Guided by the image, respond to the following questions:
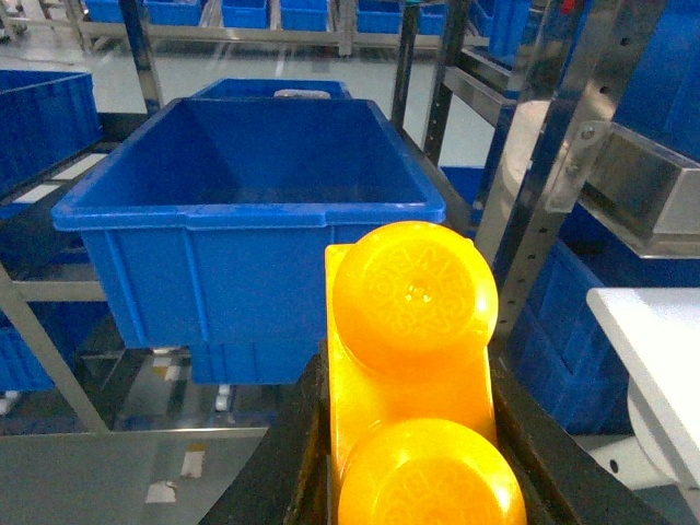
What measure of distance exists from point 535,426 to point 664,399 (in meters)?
0.475

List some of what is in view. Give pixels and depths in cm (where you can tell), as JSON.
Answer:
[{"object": "orange-yellow block", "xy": [407, 329], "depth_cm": 6.9}, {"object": "large blue bin", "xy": [253, 214]}]

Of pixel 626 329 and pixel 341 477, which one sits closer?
pixel 341 477

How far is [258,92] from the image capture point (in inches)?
46.16

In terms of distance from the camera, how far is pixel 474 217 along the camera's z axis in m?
0.611

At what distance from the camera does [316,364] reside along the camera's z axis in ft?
0.269

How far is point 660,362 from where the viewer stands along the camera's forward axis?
18.52 inches

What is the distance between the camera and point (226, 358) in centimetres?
94.1

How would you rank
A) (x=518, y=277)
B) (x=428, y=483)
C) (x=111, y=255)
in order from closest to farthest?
(x=428, y=483) < (x=111, y=255) < (x=518, y=277)

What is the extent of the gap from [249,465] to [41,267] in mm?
708

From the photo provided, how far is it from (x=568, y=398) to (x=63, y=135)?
1208 millimetres

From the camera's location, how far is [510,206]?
0.573 meters

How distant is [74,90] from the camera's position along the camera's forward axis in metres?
1.071

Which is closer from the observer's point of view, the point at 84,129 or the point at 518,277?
the point at 518,277

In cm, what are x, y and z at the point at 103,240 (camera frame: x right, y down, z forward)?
(-23.3, -2.8, 40.0)

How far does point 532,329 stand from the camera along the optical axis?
845 millimetres

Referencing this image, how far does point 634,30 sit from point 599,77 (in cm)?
5.1

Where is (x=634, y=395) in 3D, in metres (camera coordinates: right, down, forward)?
(0.334, 0.151, 0.528)
